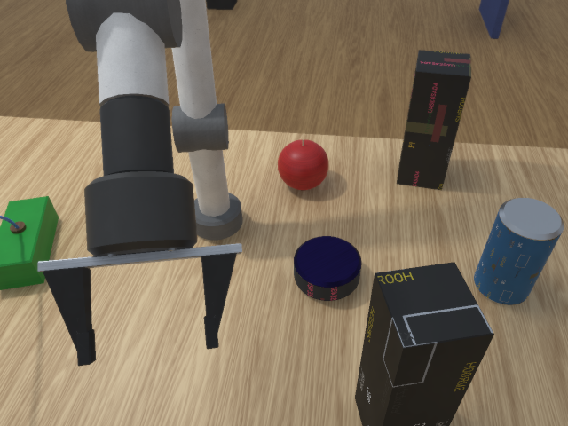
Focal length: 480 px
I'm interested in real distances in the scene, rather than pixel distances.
How far is it from the spot at <106, 161> over to the spot at <350, 194>? Answer: 49.5 cm.
What is the depth value of the can at <517, 249>? Answer: 51.5 cm.
Which sits in front relative to the camera, the box at <419, 347> or the spot at <17, 246>? Answer: The box at <419, 347>.
